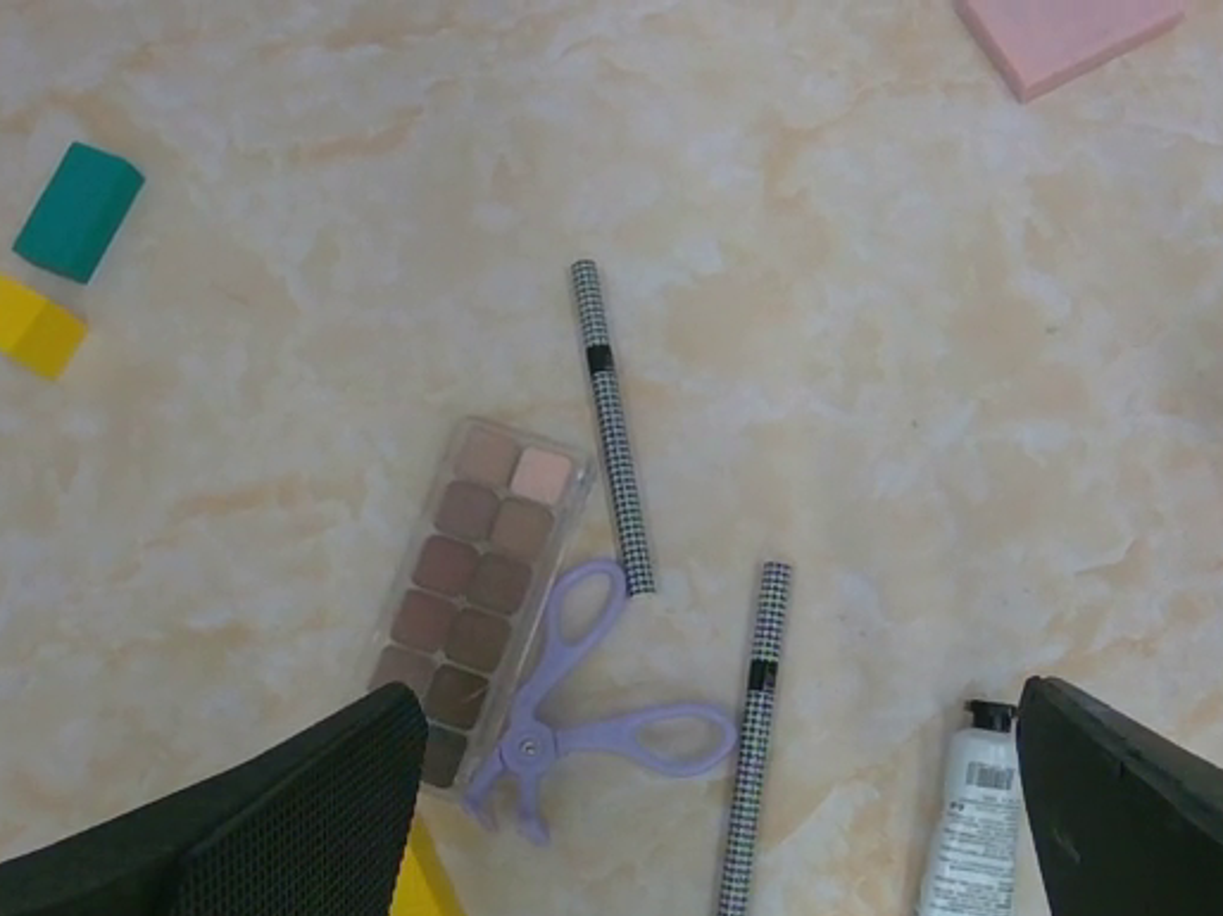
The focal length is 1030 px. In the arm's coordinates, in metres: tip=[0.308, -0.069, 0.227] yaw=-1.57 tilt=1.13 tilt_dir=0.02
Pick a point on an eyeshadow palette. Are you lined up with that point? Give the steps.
Eyeshadow palette: pixel (510, 493)
Where the gripper would land, going straight down: (736, 786)
Gap right in the picture ≈ -0.082 m
Gap up in the picture ≈ 0.103 m
Picture right, in the arm's axes = (cos(yaw), sin(yaw)) = (cos(-1.57), sin(-1.57)) = (0.001, -1.000)
Picture up, in the arm's axes = (-sin(yaw), cos(yaw)) = (1.000, 0.001)
Move = gap right * picture right + gap up * picture up = -0.082 * (0.001, -1.000) + 0.103 * (1.000, 0.001) = (0.103, 0.082) m
Target = tip + move = (0.308, -0.069) + (0.103, 0.082) = (0.411, 0.013) m
Length of the move = sqrt(0.103^2 + 0.082^2) = 0.132 m
Lined up (within 0.02 m)? 0.132 >= 0.02, so no
